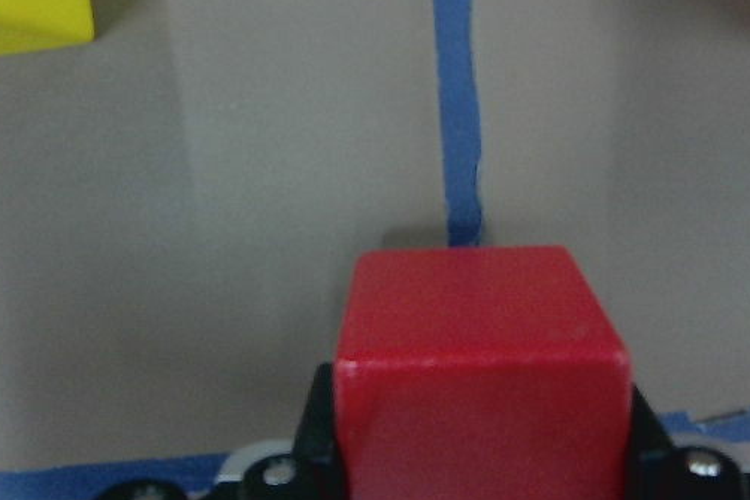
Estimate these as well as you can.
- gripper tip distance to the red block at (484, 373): 0.048 meters.
